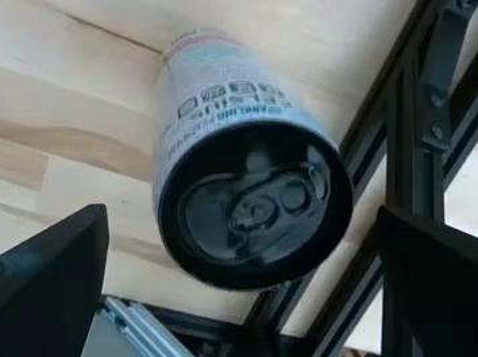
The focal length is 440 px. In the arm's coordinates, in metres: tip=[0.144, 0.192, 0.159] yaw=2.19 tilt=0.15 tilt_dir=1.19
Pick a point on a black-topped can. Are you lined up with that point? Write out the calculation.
Black-topped can: at (251, 189)
Spot straight below the gripper: (246, 200)
Gap right in the picture: about 0.001 m
Gap up in the picture: about 0.003 m
Picture right, in the arm's axes = (cos(yaw), sin(yaw)) = (cos(2.19), sin(2.19)) = (-0.580, 0.814)
Picture up, in the arm's axes = (-sin(yaw), cos(yaw)) = (-0.814, -0.580)
Move = gap right * picture right + gap up * picture up = 0.001 * (-0.580, 0.814) + 0.003 * (-0.814, -0.580) = (-0.003, -0.001) m
Goal = tip + move = (0.144, 0.192) + (-0.003, -0.001) = (0.141, 0.191) m
Length of the move = sqrt((-0.003)^2 + (-0.001)^2) = 0.003 m
Lined up (within 0.02 m)? 0.003 < 0.02, so yes
